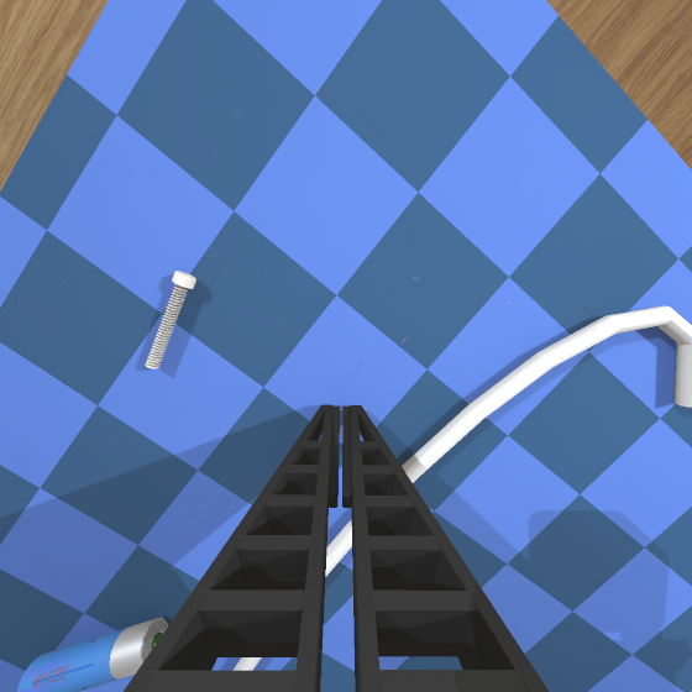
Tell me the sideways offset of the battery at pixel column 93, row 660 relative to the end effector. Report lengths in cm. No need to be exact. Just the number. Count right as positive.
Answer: -9
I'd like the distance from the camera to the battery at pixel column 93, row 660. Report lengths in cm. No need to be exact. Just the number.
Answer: 11
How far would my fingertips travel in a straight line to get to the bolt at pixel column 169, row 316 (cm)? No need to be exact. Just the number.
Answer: 6
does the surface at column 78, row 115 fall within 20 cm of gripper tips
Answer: Yes.
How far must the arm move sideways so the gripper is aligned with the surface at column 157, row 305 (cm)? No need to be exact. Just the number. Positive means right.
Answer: -6
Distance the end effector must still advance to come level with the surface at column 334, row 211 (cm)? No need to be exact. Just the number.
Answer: 2
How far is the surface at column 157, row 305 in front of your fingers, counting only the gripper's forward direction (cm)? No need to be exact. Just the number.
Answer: 1
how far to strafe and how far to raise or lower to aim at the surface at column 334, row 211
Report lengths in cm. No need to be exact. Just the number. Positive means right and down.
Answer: (+0, -6)
